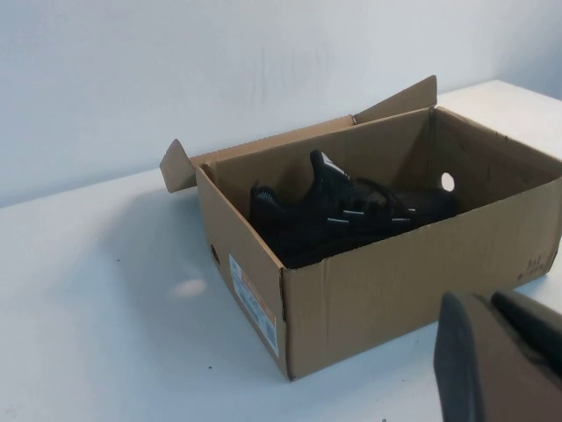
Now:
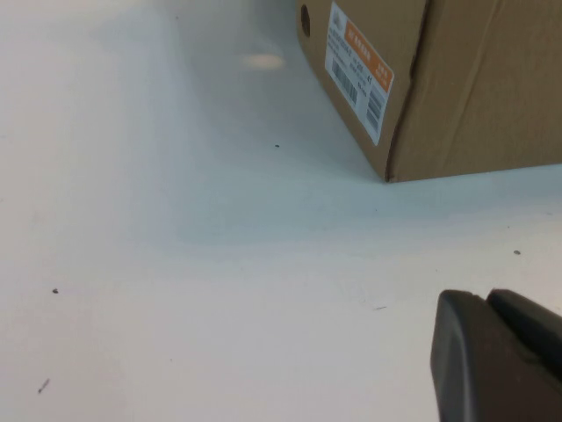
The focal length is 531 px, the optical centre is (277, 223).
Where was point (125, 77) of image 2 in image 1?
[88, 332]
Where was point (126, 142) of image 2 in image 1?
[100, 394]
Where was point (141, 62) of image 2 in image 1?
[99, 313]
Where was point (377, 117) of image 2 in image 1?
[273, 339]
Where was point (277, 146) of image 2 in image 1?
[210, 368]
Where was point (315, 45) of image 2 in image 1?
[225, 273]
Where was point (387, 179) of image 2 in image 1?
[291, 379]
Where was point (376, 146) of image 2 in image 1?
[278, 358]
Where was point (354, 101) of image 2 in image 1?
[258, 322]
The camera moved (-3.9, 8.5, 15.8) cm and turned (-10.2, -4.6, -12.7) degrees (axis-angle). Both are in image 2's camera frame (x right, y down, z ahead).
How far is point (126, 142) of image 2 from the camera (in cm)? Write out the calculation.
Match in image 1: (100, 394)
Lens distortion: small
Without the rotation = (100, 394) rotated by (10.2, 4.6, 12.7) degrees = (130, 257)
Shift in y = 257 - 142 = 115 px
Pixels from centre = 257 - 223 = 34 px
Depth = (focal length * move down - pixels from centre * move ahead) / shift = (531 * 8.5 - 34 * 15.8) / 115 = (4513.5 - 537.2) / 115 = 3976.3 / 115 = 34.6 cm
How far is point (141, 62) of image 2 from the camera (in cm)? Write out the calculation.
Match in image 1: (99, 313)
Lens distortion: small
Without the rotation = (99, 313) rotated by (10.2, 4.6, 12.7) degrees = (142, 182)
Shift in y = 182 - 62 = 120 px
Pixels from centre = 182 - 223 = -41 px
Depth = (focal length * move down - pixels from centre * move ahead) / shift = (531 * 8.5 - (-41) * 15.8) / 120 = (4513.5 - (-647.8)) / 120 = 5161.3 / 120 = 43.0 cm
